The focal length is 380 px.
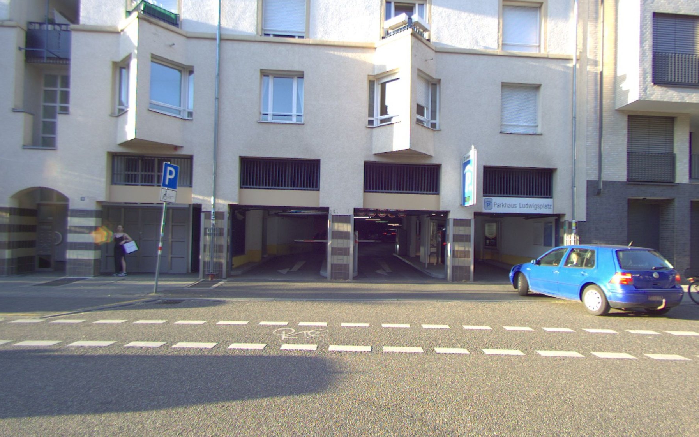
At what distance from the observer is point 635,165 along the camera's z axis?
13021mm

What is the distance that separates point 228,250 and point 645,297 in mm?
11040

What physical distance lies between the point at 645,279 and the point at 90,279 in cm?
1396

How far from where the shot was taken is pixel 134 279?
11520mm

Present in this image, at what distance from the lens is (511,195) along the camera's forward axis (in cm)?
1292

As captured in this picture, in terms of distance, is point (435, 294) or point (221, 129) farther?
point (221, 129)

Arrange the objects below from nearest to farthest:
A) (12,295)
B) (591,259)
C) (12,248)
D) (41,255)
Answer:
(591,259) → (12,295) → (12,248) → (41,255)

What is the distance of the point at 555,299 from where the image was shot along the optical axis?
376 inches

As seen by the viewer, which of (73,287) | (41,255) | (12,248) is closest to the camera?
(73,287)

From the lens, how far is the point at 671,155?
42.8ft

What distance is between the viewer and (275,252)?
855 inches

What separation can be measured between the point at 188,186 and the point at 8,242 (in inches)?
219

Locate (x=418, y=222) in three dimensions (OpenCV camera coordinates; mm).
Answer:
(3225, 194, 17871)

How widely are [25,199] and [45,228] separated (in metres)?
1.04

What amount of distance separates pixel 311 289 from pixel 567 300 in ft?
21.3

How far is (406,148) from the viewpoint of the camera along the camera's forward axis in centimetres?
1189

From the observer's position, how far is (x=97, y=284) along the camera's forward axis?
10.5m

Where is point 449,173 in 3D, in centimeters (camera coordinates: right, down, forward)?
(330, -144, 1262)

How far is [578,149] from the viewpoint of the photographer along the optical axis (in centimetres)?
1290

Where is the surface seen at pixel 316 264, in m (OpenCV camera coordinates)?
(-1.41, 1.87, 16.36)

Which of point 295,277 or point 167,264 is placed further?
point 167,264

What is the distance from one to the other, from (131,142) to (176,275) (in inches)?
165

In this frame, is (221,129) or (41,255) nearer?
(221,129)
